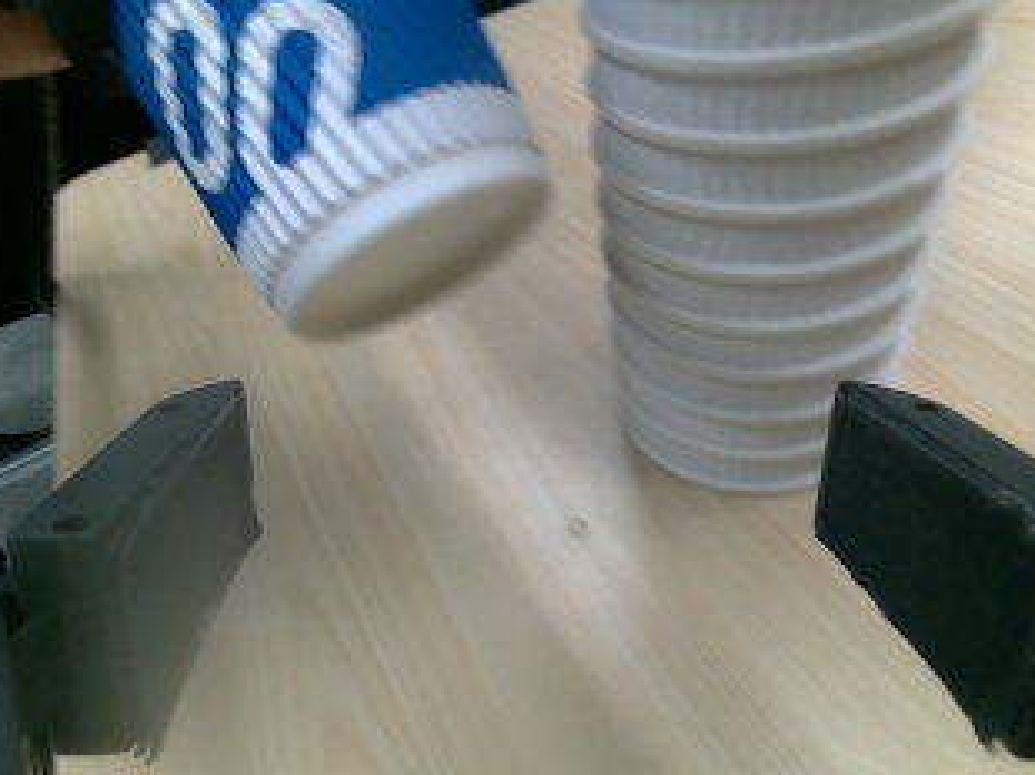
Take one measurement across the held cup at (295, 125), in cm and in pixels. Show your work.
Real size ≈ 5.4 cm
Endpoints: (189, 173), (485, 41)
Apparent size = sqrt((485 - 189)^2 + (173 - 41)^2) = 324 px
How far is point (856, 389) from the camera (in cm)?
9.2
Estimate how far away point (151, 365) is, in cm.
30.0
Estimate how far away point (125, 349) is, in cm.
31.3
